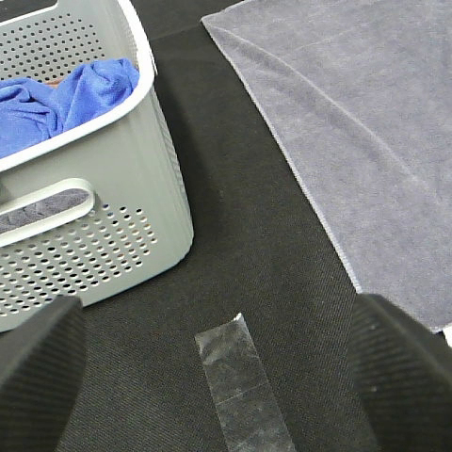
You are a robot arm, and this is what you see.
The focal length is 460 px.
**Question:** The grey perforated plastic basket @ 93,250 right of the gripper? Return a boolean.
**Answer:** false

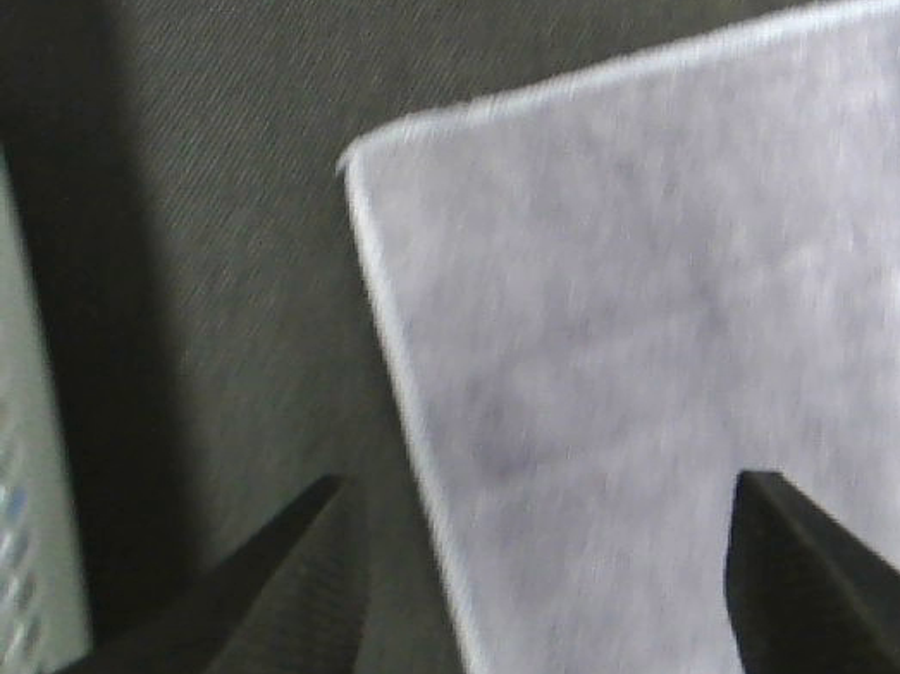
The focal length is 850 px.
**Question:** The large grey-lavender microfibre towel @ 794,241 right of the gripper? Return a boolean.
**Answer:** true

